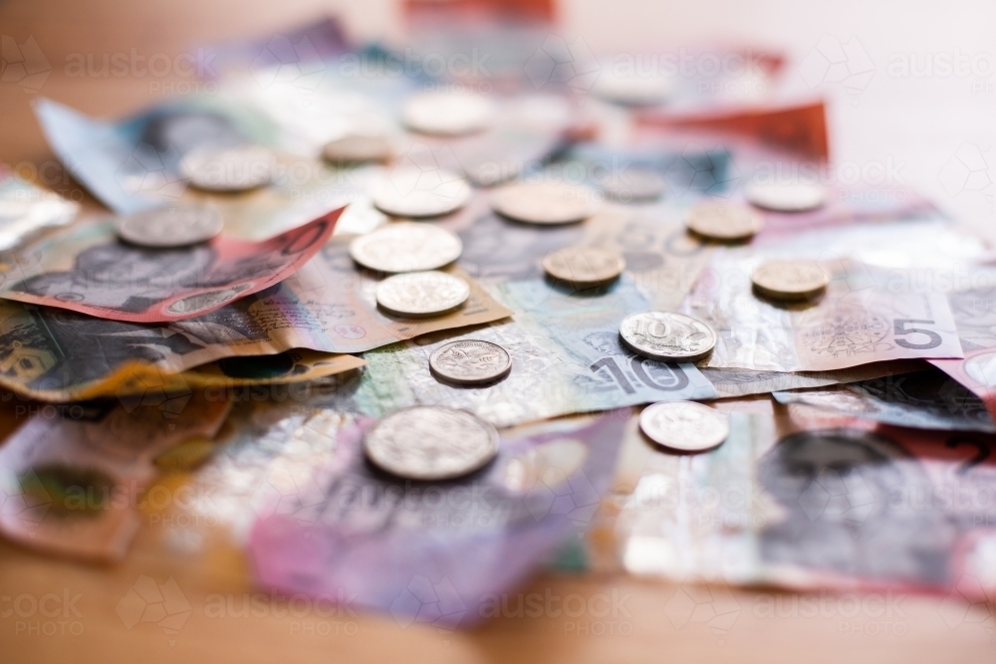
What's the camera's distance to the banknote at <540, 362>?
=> 321 mm.
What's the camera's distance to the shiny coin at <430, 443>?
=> 291 mm.
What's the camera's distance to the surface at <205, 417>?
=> 298 mm.
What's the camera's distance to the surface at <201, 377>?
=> 304 mm.
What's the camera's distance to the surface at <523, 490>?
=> 283 mm.
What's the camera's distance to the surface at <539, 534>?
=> 274 mm.
